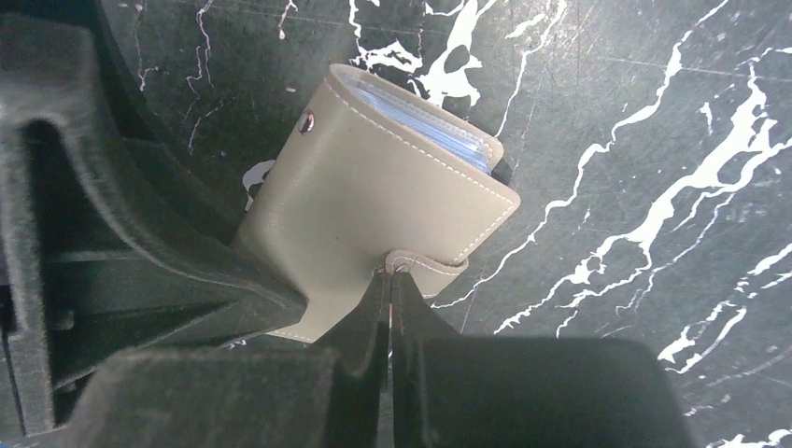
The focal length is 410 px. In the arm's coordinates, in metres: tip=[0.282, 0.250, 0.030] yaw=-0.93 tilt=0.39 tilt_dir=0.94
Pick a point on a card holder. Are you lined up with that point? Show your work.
Card holder: at (380, 196)
Going straight down, the gripper lands at: (398, 244)
Offset right in the image ≈ -0.003 m
Offset up in the image ≈ 0.034 m
Image right, in the arm's axes = (cos(yaw), sin(yaw)) = (cos(-0.93), sin(-0.93)) = (0.598, -0.802)
Image up, in the arm's axes = (-sin(yaw), cos(yaw)) = (0.802, 0.598)
Move = offset right × image right + offset up × image up = -0.003 × (0.598, -0.802) + 0.034 × (0.802, 0.598) = (0.025, 0.023) m
New position = tip + move = (0.282, 0.250) + (0.025, 0.023) = (0.307, 0.273) m
Distance to move = √(0.025² + 0.023²) = 0.034 m
Lined up (within 0.02 m)? 0.034 ≥ 0.02, so no
